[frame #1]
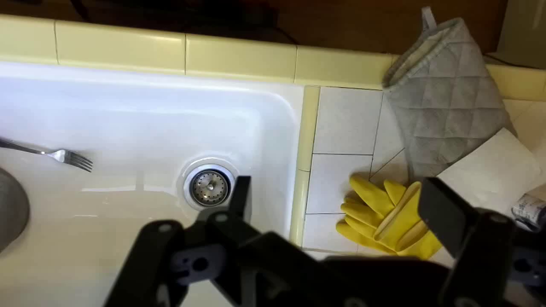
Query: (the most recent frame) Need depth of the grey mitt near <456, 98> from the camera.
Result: About 0.47 m
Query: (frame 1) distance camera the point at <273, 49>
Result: About 0.47 m
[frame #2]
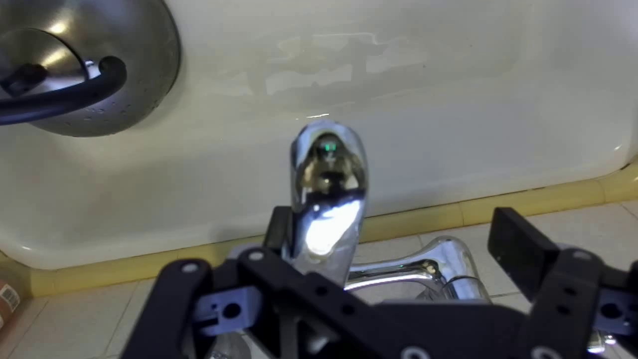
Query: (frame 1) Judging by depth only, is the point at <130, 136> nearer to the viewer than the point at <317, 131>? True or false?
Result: False
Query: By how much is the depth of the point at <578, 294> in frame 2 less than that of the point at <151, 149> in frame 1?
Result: 0.54 m
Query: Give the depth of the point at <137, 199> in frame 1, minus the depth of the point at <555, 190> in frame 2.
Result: 0.24 m
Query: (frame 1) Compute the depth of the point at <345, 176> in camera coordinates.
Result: About 0.53 m
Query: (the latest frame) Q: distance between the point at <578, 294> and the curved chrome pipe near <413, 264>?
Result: About 0.17 m
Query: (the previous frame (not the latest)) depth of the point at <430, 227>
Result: About 0.15 m
